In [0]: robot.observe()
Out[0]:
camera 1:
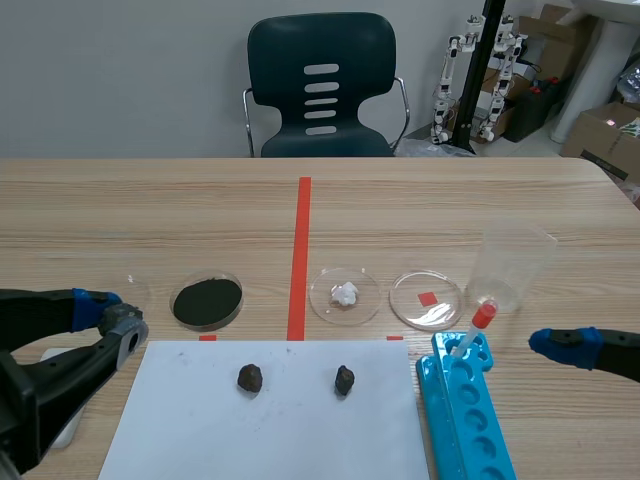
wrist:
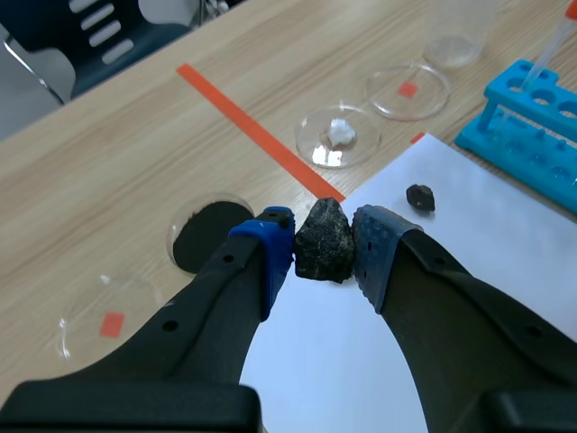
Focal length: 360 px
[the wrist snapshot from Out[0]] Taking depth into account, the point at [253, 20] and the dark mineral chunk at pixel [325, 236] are 50.2 cm apart.
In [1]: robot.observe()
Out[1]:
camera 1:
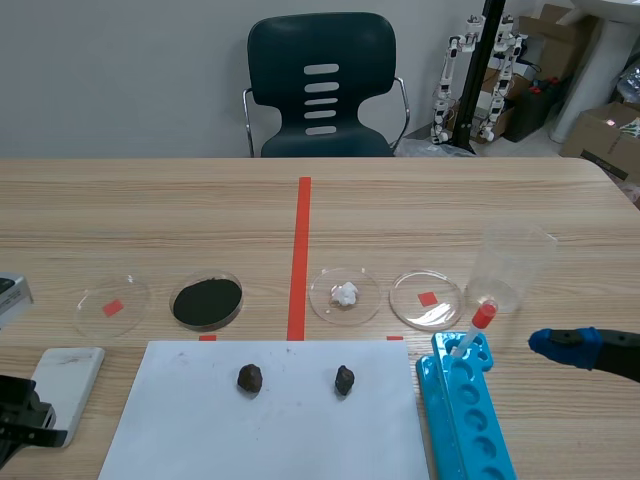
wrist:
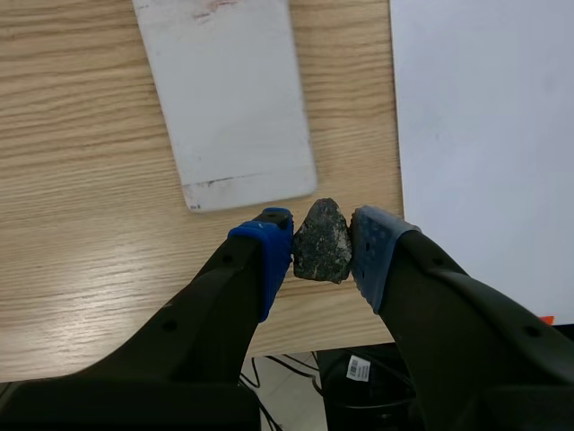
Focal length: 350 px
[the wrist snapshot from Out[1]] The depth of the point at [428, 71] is 15.5 cm.
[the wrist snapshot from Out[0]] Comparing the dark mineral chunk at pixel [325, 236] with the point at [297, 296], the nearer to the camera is the dark mineral chunk at pixel [325, 236].
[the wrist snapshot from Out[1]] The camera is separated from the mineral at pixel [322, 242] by 12.7 cm.
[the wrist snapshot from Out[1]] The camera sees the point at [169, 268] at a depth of 18.7 cm.
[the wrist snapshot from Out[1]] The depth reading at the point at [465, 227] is 17.6 cm.
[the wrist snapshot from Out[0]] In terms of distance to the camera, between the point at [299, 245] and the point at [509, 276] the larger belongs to the point at [509, 276].
